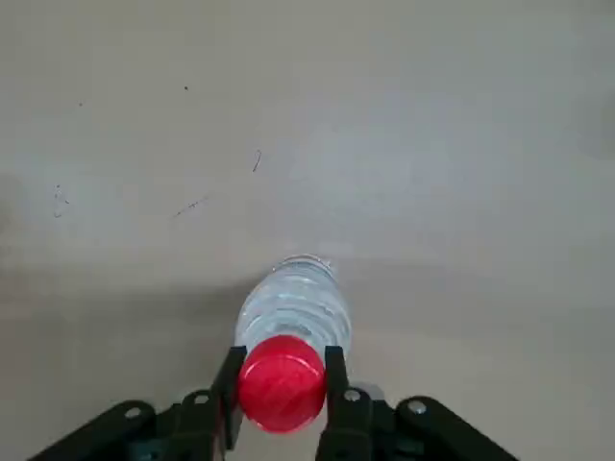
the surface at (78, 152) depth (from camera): 35.8 cm.
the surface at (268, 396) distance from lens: 12.4 cm.
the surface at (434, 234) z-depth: 35.1 cm.
